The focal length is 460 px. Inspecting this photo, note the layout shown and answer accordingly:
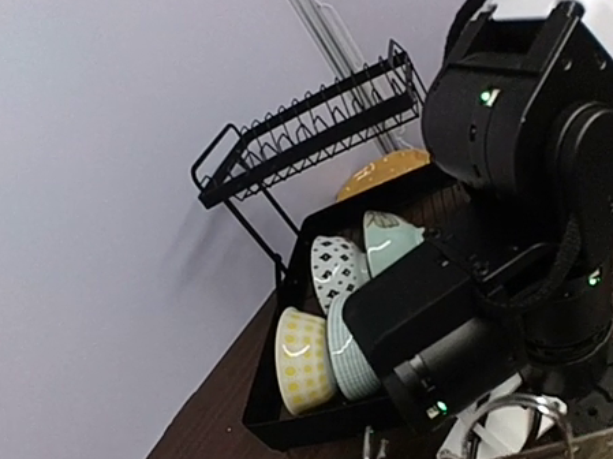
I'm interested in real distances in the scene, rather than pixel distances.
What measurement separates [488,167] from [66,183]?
0.60m

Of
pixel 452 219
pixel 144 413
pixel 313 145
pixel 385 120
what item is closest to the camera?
pixel 452 219

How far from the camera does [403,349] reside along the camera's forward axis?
0.17m

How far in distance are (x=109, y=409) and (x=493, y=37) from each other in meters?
0.66

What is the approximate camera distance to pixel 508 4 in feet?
0.54

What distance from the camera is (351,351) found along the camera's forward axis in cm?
41.3

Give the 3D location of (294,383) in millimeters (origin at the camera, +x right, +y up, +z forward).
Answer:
(-14, -149, 433)

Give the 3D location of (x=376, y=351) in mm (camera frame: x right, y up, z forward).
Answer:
(26, -46, 166)

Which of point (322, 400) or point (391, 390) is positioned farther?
point (322, 400)

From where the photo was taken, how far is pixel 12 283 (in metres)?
0.54

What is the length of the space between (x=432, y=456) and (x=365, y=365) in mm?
108

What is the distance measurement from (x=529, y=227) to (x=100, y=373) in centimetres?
62.0

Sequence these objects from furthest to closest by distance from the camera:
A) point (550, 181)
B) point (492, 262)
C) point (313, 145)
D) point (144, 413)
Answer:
point (144, 413)
point (313, 145)
point (492, 262)
point (550, 181)

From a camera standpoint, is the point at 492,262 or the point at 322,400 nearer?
the point at 492,262

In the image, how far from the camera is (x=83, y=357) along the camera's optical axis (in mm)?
589

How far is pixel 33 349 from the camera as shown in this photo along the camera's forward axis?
0.55 meters

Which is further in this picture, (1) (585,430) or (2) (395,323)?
(1) (585,430)

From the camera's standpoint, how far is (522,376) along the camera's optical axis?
230 mm

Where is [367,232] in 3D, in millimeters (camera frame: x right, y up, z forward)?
(68, -4, 504)

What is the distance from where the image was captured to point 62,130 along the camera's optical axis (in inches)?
23.04

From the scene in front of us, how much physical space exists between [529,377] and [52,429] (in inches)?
24.34

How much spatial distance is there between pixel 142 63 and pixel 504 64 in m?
0.64

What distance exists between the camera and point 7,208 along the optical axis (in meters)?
0.54
